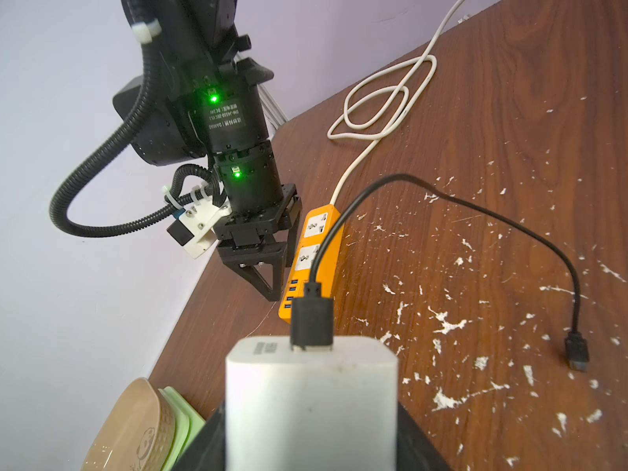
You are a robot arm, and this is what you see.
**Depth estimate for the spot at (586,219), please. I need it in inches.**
8.4 inches, roughly.

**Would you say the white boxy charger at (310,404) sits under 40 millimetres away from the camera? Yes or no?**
No

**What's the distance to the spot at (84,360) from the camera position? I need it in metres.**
Its depth is about 0.434 metres.

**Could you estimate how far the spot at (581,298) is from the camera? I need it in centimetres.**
I'd estimate 18.6 centimetres.

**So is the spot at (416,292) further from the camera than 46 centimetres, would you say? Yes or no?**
No

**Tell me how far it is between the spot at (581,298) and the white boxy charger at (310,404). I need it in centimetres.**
Estimated: 22.6 centimetres.

